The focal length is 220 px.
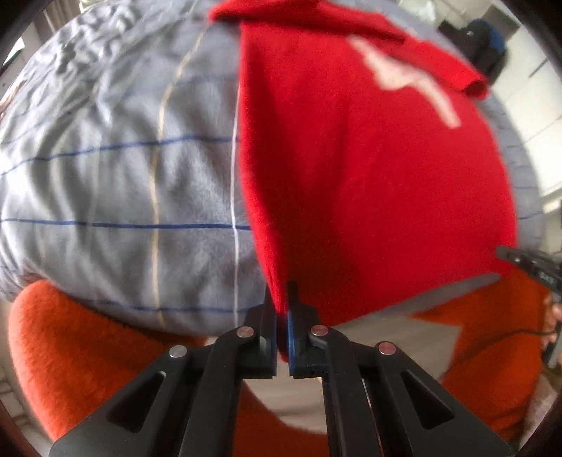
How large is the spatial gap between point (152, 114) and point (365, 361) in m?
0.17

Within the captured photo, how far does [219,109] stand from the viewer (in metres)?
0.11

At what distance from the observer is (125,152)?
96 mm

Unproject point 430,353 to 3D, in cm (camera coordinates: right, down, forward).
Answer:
(65.8, 52.9, 65.1)

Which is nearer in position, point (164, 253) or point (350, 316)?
point (164, 253)

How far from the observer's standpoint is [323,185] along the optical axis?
0.420 ft

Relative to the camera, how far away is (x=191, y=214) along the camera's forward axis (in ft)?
0.35

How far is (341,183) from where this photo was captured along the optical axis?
0.13m

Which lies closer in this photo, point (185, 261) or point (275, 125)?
point (185, 261)

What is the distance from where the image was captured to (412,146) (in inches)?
5.53

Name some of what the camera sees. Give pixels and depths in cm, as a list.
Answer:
- grey checked bed (116, 183): 9.3 cm
- red sweater (369, 183): 13.0 cm

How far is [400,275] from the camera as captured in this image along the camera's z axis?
135mm

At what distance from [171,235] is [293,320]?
0.07m

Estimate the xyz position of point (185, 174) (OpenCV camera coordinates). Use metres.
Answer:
(-0.049, -0.030, 0.103)

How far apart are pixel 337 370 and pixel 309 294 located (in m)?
0.07

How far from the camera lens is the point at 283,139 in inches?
4.93

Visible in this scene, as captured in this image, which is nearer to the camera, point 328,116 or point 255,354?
point 255,354

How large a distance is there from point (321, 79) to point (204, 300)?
0.17m
